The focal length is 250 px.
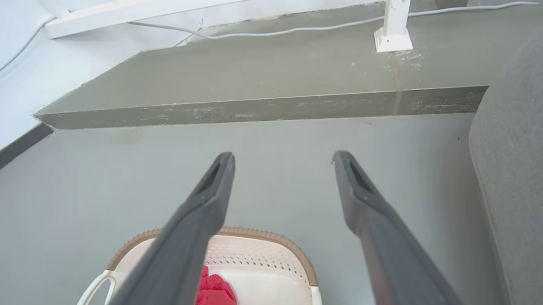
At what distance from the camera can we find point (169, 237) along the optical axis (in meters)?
0.069

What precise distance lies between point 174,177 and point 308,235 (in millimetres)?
331

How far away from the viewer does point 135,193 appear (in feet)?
1.919

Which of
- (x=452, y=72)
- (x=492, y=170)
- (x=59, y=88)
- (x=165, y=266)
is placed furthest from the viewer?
(x=59, y=88)

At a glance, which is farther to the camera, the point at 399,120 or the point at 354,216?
the point at 399,120

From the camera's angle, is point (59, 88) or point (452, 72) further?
point (59, 88)

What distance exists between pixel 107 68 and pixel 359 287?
901mm

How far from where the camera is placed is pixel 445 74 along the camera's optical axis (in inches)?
18.20

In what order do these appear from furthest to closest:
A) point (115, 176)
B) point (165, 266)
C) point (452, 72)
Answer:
point (115, 176) → point (452, 72) → point (165, 266)

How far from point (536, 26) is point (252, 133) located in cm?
64.4

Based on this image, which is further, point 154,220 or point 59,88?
point 59,88

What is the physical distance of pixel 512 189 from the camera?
0.250 m

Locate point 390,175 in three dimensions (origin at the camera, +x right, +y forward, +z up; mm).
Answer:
(219, 460, -42)

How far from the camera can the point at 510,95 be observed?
25.8cm

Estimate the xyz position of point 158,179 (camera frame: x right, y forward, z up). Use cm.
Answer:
(-26.2, 59.2, -6.3)

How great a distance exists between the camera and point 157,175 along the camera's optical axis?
0.598 meters

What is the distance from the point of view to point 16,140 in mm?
765

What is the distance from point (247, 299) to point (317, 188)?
0.217m

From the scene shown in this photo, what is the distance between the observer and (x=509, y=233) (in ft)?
0.841

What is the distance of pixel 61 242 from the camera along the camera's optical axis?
0.562 metres

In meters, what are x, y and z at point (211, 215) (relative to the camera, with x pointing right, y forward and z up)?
(-0.019, 0.081, -0.020)

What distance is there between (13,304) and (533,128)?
89.7cm

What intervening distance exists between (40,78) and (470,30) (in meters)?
1.112
